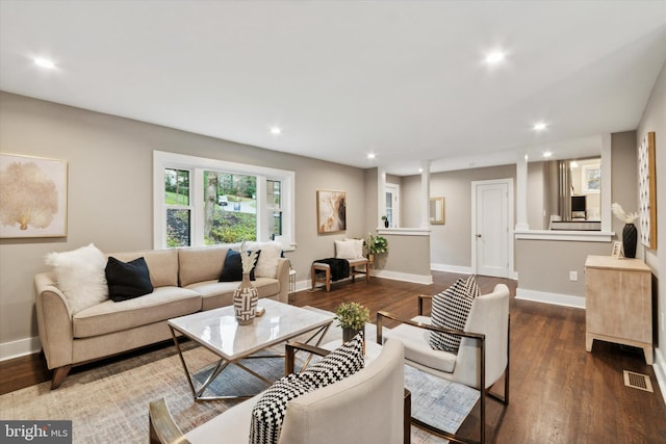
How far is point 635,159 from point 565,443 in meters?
4.03

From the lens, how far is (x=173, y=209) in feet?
12.9

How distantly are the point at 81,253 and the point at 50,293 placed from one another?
62cm

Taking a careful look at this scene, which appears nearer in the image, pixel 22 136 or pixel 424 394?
pixel 424 394

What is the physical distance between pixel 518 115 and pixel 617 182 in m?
1.96

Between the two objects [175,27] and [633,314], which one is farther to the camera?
[633,314]

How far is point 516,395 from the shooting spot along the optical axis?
2.16 m

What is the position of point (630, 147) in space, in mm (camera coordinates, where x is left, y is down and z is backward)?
(-3914, -987, -3984)

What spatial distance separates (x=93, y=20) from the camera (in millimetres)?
1756

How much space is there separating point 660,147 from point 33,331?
5.74m

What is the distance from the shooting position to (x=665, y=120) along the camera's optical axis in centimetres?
222

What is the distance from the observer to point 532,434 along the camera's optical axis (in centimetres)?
176

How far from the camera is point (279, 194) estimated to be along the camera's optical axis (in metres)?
5.34

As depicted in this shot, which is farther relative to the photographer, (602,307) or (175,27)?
(602,307)

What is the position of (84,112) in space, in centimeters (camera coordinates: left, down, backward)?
(257, -113, -313)

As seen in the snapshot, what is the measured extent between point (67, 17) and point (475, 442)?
3.32 m

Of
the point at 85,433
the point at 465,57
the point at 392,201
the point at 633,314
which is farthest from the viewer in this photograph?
the point at 392,201

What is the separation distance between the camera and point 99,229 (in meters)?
3.23

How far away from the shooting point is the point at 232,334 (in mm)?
2062

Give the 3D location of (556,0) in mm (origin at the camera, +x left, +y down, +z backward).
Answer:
(-1176, -1167, -1593)

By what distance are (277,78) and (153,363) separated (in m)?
2.65

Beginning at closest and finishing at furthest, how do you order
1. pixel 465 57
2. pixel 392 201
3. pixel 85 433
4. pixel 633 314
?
pixel 85 433 < pixel 465 57 < pixel 633 314 < pixel 392 201

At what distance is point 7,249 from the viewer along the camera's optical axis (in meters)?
2.72
